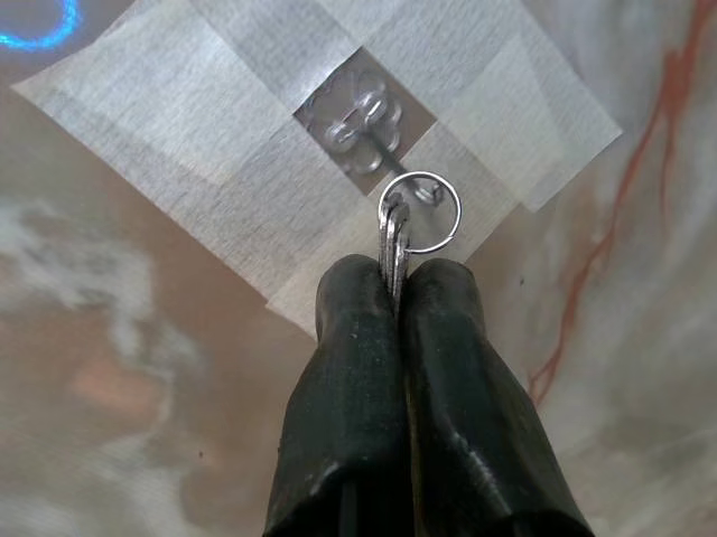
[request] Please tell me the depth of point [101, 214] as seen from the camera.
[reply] roughly 9.7cm
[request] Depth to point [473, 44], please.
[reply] roughly 10.6cm
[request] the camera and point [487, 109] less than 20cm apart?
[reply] yes
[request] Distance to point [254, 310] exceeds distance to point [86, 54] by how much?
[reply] roughly 2.4cm
